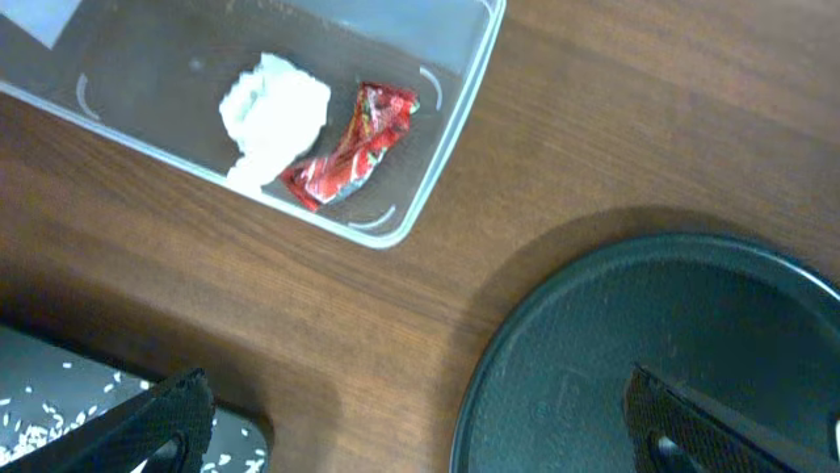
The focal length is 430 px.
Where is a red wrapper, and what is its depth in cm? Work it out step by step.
Location: (351, 166)
Edges: (304, 202), (400, 88)
Size in pixels = √((400 − 304)² + (202 − 88)²) = 149 px
Actual size ≈ 11.2 cm
Distance from the camera = focal length × actual size ÷ size in pixels = 430 × 11.2 ÷ 149 = 32.3 cm
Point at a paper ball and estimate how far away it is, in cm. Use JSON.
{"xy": [273, 112], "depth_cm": 30.8}
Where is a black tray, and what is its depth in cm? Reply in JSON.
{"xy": [243, 451], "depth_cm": 28.8}
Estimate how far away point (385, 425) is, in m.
0.305
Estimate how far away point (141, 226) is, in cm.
32.0
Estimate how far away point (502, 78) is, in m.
0.357
